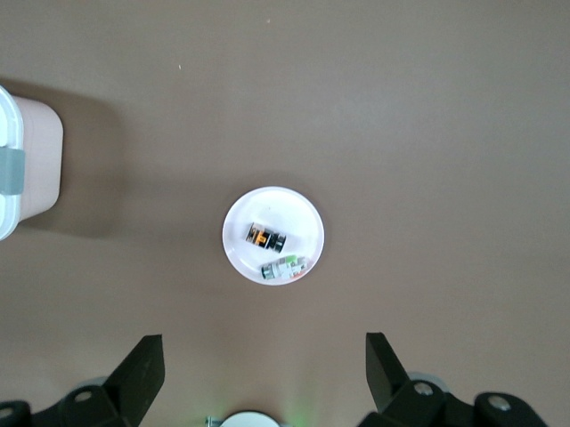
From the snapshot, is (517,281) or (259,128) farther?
(517,281)

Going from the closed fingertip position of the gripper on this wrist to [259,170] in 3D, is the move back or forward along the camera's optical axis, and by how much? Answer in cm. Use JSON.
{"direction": "forward", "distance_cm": 45.6}

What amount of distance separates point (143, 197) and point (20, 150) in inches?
7.89

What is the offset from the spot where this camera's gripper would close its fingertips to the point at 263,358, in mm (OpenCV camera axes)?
(-38, 233, 535)

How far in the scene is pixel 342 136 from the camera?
23.83 inches

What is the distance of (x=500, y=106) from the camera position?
589 mm

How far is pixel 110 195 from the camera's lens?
2.077 feet

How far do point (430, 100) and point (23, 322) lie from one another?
2.916 ft

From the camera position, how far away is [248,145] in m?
0.611

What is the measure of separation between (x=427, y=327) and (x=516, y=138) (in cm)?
38.7

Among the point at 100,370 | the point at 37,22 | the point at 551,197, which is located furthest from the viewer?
the point at 100,370

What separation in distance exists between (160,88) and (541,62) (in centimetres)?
64.8

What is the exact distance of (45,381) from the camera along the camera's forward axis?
719mm

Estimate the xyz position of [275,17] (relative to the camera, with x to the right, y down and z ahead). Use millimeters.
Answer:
(-19, -328, 567)

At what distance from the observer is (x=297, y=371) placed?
0.704 meters

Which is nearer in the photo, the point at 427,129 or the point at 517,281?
the point at 427,129

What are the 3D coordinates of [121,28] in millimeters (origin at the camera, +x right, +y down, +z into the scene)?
(-278, -313, 574)

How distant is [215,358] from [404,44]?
0.685 metres

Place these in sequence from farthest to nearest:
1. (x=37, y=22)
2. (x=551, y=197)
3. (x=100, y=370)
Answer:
(x=100, y=370), (x=551, y=197), (x=37, y=22)

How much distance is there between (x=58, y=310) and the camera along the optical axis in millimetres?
683

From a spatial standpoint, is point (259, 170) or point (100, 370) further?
point (100, 370)

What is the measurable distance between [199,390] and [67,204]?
0.456 meters

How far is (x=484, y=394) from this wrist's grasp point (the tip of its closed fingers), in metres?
0.094

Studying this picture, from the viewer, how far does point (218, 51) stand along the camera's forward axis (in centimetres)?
57.9

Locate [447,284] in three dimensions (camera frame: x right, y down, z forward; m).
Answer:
(0.308, 0.133, 0.658)

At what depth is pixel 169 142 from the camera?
24.10 inches

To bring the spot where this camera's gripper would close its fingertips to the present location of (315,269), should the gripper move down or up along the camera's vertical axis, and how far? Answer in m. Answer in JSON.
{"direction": "down", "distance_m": 0.043}
